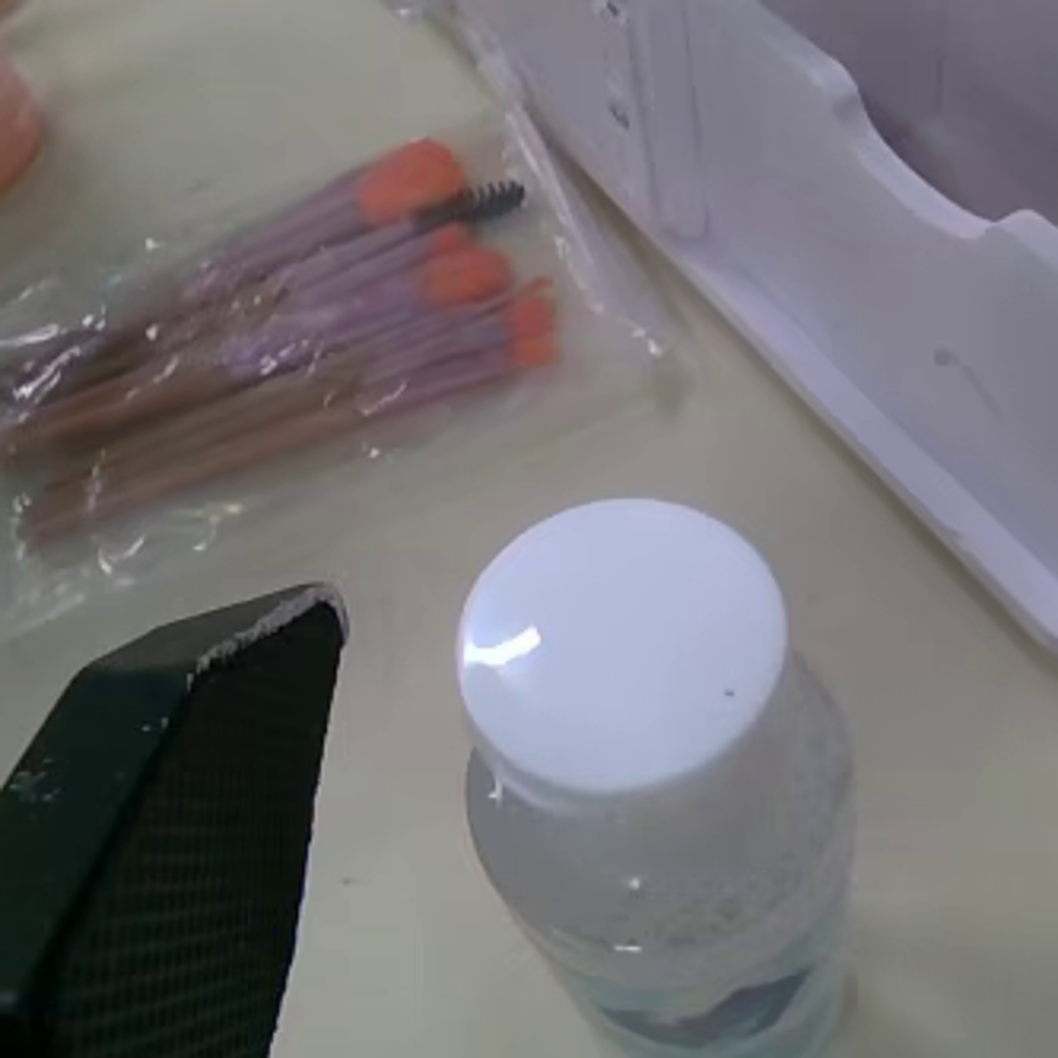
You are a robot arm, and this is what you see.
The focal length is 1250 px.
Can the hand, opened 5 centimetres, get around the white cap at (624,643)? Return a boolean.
True
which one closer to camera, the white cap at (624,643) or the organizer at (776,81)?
The white cap.
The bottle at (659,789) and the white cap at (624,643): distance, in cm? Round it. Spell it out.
One centimetre.
